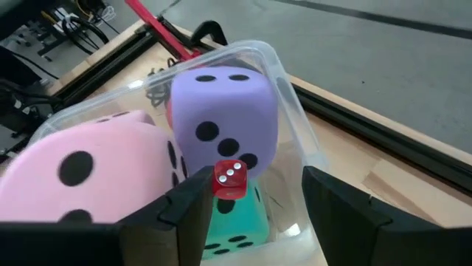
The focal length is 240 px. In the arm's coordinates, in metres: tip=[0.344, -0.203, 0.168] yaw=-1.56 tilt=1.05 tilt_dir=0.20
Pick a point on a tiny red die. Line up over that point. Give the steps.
Tiny red die: pixel (230, 179)
Where the gripper would land: (300, 255)
Offset right in the image ≈ -0.013 m
Offset up in the image ≈ -0.003 m
Image right, in the arm's axes = (cos(yaw), sin(yaw)) = (cos(-1.56), sin(-1.56)) = (0.011, -1.000)
Image up, in the arm's axes = (-sin(yaw), cos(yaw)) = (1.000, 0.011)
Move = offset right × image right + offset up × image up = -0.013 × (0.011, -1.000) + (-0.003) × (1.000, 0.011) = (-0.003, 0.013) m
Goal = tip + move = (0.344, -0.203) + (-0.003, 0.013) = (0.341, -0.190) m
Length of the move = √((-0.003)² + 0.013²) = 0.013 m
Lined up before the move (within 0.02 m)? 0.013 < 0.02, so yes
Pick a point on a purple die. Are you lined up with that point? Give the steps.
Purple die: pixel (222, 111)
Where the gripper would land: (300, 255)
Offset right in the image ≈ -0.027 m
Offset up in the image ≈ 0.062 m
Image right, in the arm's axes = (cos(yaw), sin(yaw)) = (cos(-1.56), sin(-1.56)) = (0.011, -1.000)
Image up, in the arm's axes = (-sin(yaw), cos(yaw)) = (1.000, 0.011)
Move = offset right × image right + offset up × image up = -0.027 × (0.011, -1.000) + 0.062 × (1.000, 0.011) = (0.062, 0.028) m
Goal = tip + move = (0.344, -0.203) + (0.062, 0.028) = (0.406, -0.175) m
Length of the move = √(0.062² + 0.028²) = 0.068 m
Lined up (within 0.02 m)? 0.068 ≥ 0.02, so no
